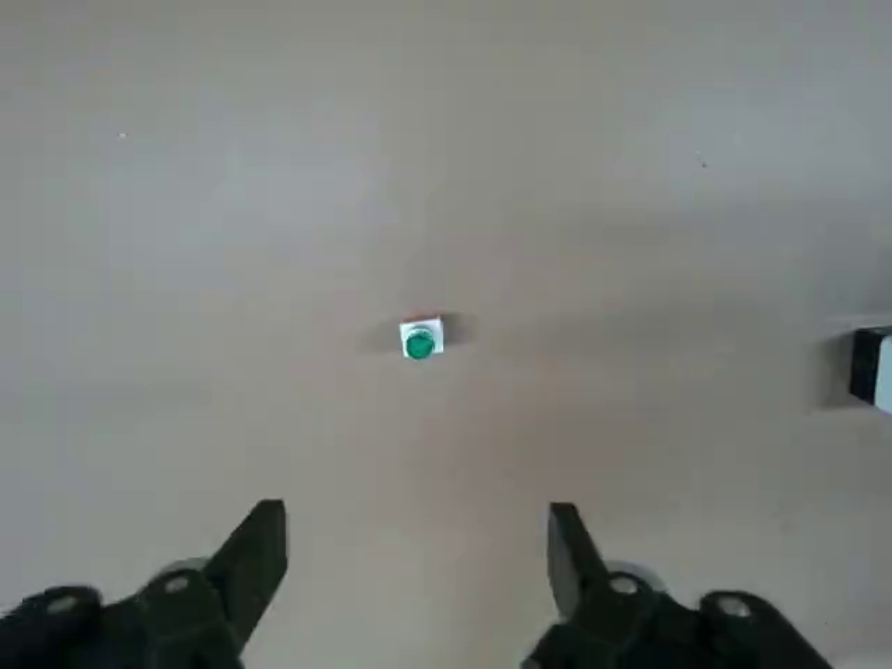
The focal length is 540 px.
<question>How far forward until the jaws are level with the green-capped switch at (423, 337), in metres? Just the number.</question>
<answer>0.315</answer>
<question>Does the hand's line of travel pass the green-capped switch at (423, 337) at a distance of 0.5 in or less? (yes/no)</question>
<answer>no</answer>
